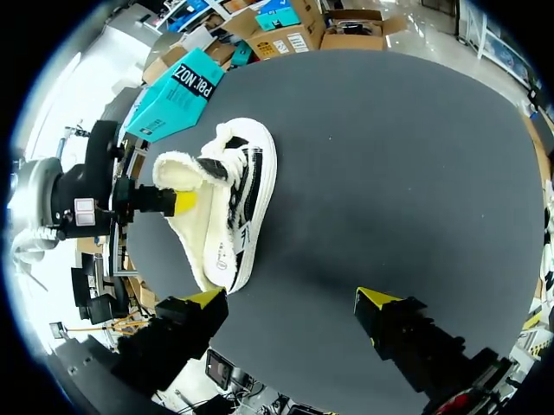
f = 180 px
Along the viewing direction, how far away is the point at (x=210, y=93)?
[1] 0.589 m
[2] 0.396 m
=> 2
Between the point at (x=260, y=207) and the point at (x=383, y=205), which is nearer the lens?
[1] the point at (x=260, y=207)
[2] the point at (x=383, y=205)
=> 2
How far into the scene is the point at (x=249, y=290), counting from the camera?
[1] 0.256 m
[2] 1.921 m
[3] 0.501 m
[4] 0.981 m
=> 1
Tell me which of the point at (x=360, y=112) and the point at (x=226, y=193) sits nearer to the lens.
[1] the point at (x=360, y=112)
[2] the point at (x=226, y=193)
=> 2
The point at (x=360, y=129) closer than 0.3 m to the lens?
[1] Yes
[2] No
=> 1
